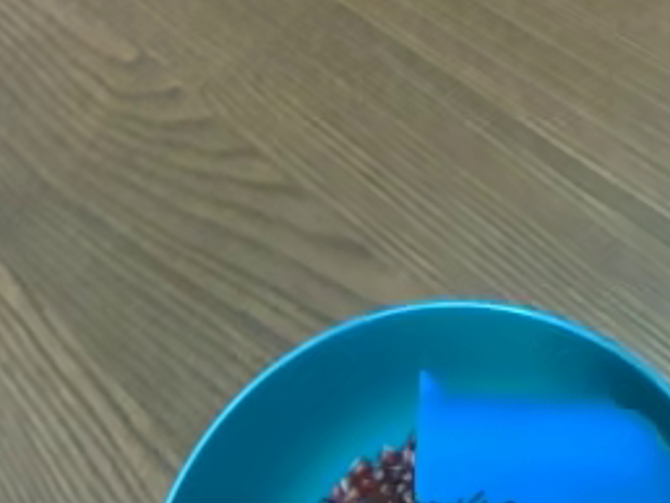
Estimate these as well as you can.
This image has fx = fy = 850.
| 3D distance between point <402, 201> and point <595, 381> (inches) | 6 |
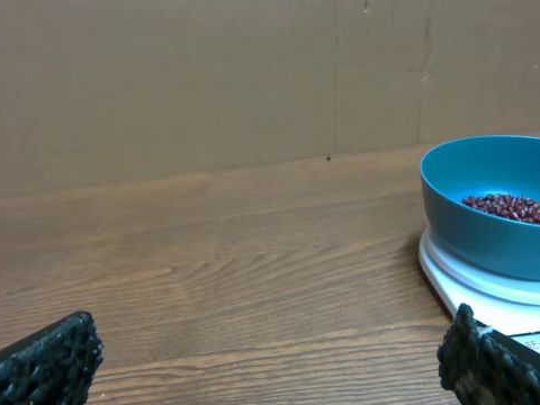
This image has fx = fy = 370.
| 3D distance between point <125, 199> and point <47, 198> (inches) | 5 |
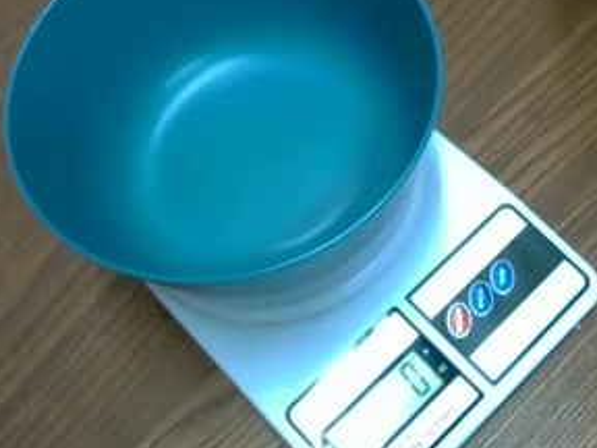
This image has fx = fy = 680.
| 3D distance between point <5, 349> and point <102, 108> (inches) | 5 |
